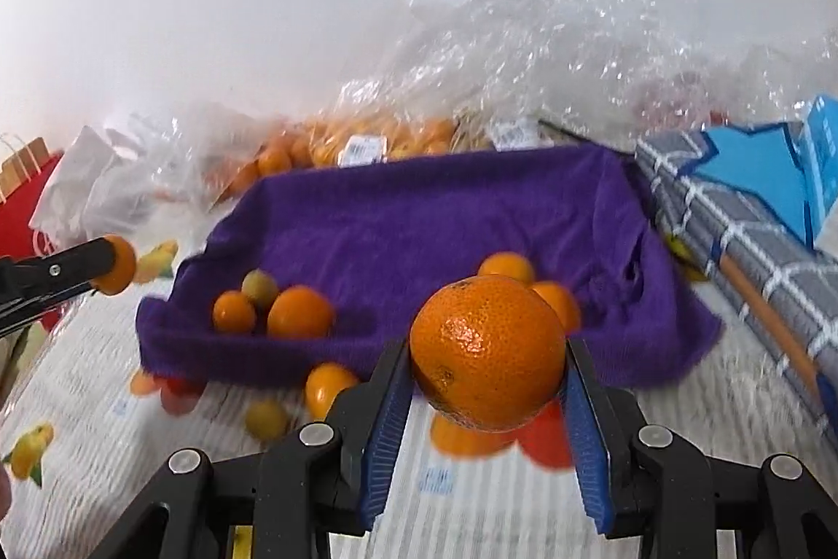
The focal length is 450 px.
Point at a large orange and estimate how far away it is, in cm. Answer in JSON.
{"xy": [487, 344], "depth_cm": 10.3}
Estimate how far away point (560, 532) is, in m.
0.16
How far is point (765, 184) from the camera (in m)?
0.28
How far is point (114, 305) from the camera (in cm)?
32.5
